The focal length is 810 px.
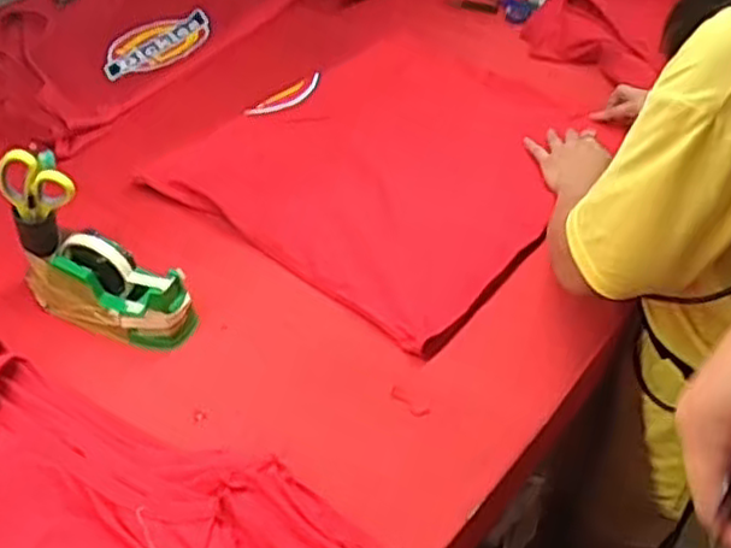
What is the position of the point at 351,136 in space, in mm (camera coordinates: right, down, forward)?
(-20, -187, 1092)

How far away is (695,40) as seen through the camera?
0.616 metres

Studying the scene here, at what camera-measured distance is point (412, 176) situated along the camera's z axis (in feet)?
3.328

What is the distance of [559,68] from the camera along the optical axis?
4.029 feet

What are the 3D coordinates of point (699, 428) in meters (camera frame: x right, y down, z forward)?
(0.168, 0.078, 0.411)

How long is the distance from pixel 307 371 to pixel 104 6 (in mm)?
885

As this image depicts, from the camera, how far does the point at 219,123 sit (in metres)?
1.050

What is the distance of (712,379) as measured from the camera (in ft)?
1.359

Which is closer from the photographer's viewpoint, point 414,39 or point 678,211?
point 678,211

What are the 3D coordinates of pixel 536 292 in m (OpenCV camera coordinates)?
(0.190, 0.020, 0.898)

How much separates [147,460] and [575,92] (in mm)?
846

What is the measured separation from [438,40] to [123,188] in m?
0.604

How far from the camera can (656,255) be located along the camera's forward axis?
0.691 m

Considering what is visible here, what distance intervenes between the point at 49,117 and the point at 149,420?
497 mm

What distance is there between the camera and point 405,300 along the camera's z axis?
2.827 feet

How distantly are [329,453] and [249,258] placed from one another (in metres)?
0.265

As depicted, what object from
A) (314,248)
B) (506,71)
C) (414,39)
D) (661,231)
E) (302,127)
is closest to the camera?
(661,231)

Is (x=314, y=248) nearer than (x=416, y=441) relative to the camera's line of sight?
No

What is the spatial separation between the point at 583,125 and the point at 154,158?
585 mm

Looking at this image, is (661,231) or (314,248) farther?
(314,248)

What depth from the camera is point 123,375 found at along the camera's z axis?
0.810 metres

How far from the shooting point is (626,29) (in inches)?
47.79

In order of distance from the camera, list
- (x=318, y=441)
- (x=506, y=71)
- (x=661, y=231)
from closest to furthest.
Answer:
(x=661, y=231), (x=318, y=441), (x=506, y=71)
